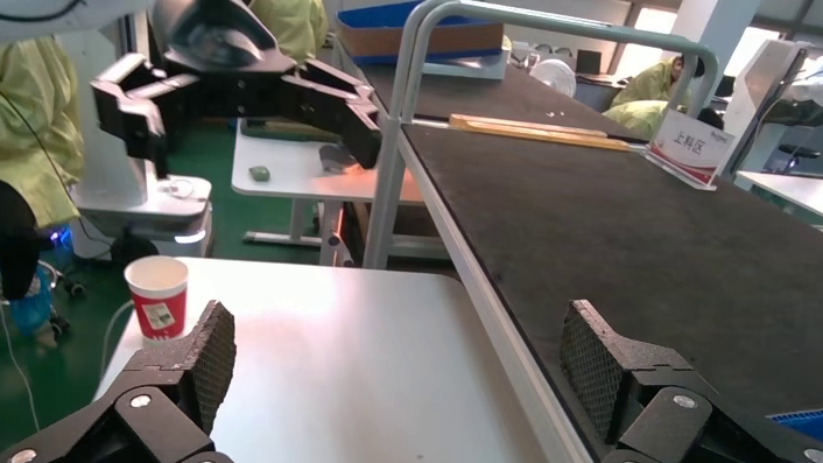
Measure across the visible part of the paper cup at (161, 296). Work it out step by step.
True size ≈ 7.0 cm
Opposite edges: (134, 305), (186, 288)
Size in the image = √((186 - 134)² + (305 - 288)²) = 55 px
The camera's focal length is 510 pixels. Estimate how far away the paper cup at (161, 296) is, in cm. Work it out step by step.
Distance = focal length × true size / size in the image = 510 × 7.0 / 55 = 64.9 cm
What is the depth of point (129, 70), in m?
0.27
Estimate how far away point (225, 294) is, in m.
0.86
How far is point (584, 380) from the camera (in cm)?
13.5
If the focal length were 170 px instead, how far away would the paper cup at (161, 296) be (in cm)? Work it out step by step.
Distance = focal length × true size / size in the image = 170 × 7.0 / 55 = 21.6 cm
